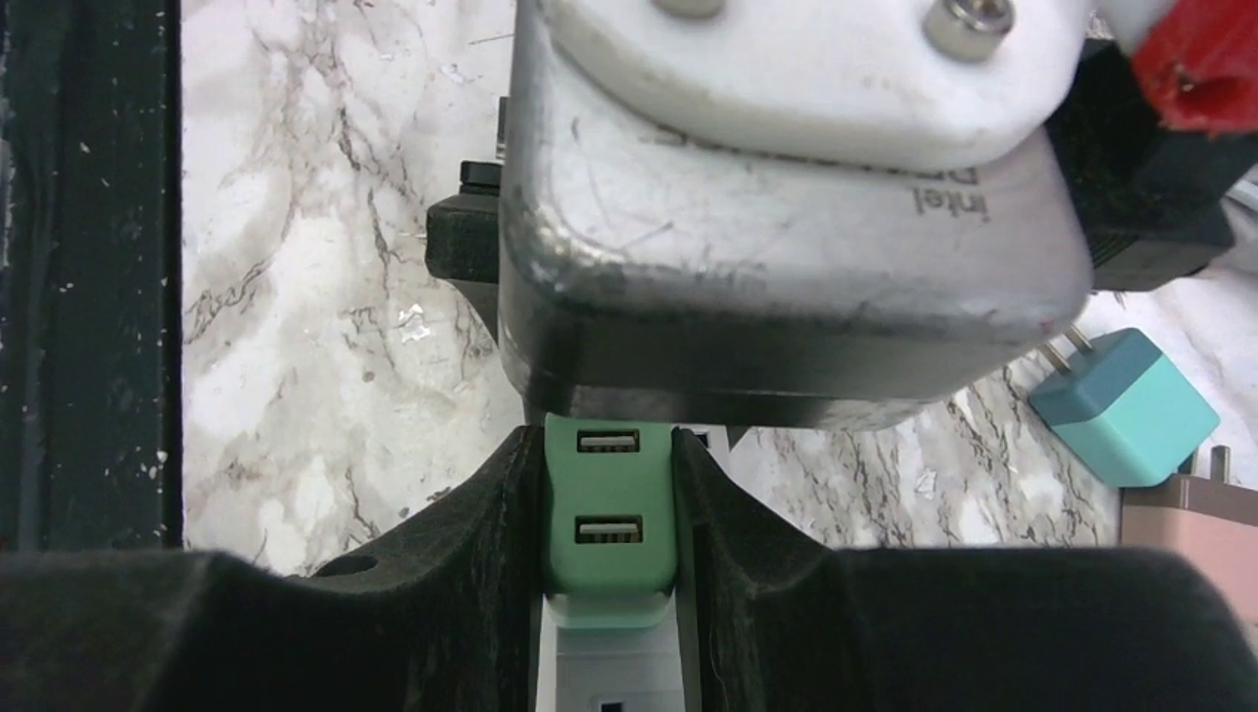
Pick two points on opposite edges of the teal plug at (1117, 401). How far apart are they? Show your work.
Real size ~ 4.6 cm
Opposite edges: (1070, 447), (1165, 356)
Apparent size = sqrt((1165 - 1070)**2 + (447 - 356)**2) = 132 px
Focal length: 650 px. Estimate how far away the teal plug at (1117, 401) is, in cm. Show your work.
Distance from the camera = focal length * real size / apparent size = 650 * 4.6 / 132 = 22.7 cm
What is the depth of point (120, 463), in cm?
23.5
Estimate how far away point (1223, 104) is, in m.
0.04
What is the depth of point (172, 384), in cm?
24.2
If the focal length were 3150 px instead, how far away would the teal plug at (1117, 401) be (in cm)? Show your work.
Distance from the camera = focal length * real size / apparent size = 3150 * 4.6 / 132 = 109.8 cm
